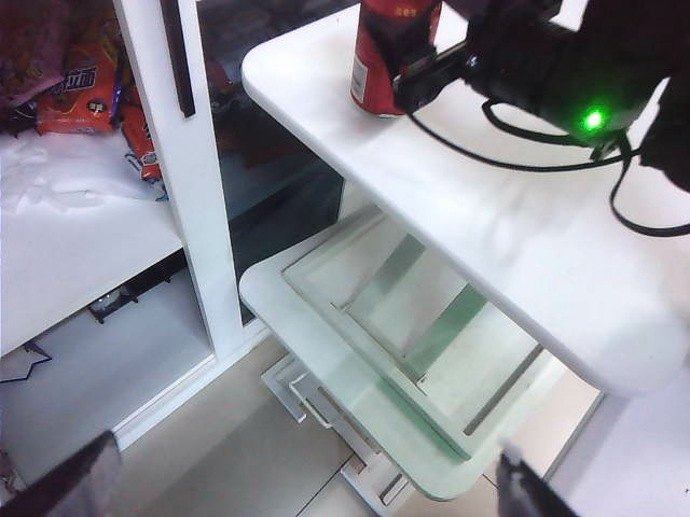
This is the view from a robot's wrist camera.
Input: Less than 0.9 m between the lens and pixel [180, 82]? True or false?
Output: true
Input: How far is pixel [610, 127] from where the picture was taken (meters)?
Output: 0.284 m
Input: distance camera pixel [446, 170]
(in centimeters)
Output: 42.7 cm
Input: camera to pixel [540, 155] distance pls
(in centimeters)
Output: 45.4 cm
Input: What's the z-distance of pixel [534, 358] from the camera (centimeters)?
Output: 76.6 cm
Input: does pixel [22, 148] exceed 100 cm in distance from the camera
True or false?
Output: false
